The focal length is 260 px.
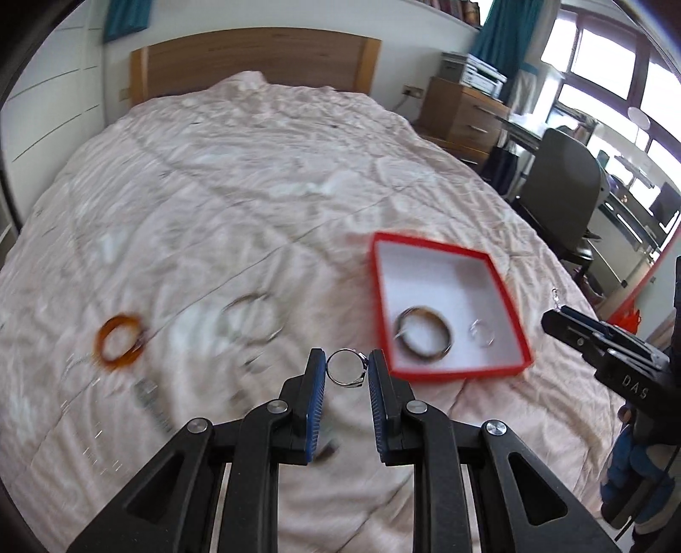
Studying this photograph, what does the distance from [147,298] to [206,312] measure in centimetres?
9.3

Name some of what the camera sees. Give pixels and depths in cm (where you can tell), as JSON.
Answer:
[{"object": "small ring", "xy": [346, 368]}, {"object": "red box", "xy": [447, 313], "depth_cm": 34.2}, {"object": "bedspread", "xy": [256, 179], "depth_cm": 47.5}]

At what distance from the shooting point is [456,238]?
1.492ft

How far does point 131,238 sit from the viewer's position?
0.315 metres

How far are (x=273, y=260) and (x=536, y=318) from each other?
0.424m

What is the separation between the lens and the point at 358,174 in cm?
57.3

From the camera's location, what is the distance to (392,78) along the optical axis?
1.347m

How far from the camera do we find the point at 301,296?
12.06 inches

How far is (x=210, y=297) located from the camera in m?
0.283

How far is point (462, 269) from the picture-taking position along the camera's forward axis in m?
0.404

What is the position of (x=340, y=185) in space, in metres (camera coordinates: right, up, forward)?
(-0.011, 0.216, 0.513)

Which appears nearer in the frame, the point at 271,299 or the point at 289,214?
the point at 271,299

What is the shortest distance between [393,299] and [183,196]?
41.5 cm

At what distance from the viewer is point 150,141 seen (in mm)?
582

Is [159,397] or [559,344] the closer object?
[159,397]

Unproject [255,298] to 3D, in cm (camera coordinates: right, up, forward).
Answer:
(-10.7, -1.0, 29.7)

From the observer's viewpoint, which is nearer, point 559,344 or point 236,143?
point 559,344

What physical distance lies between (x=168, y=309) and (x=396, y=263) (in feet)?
1.046
